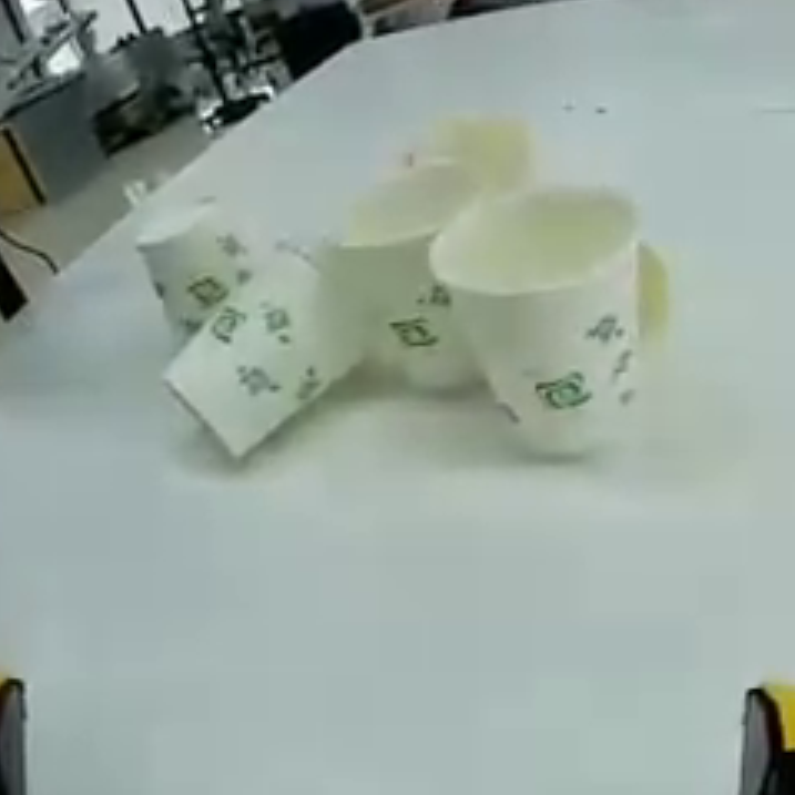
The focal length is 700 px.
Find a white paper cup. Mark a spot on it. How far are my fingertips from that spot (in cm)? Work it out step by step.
Where the fingertips would meet: at (437, 640), depth ≈ 12.8 cm
White paper cup: at (380, 264), depth ≈ 27.5 cm
Forward = object depth - fingertip depth = 27.5 - 12.8 = 14.7 cm
Right of the fingertips ≈ -1.1 cm
Down from the fingertips ≈ -9.1 cm
Total distance = √(forward² + right² + down²) = √(14.7² + (-1.1)² + (-9.1)²) = 17.3 cm
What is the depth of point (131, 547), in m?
0.297
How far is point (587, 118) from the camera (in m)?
0.545
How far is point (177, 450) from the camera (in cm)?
34.6
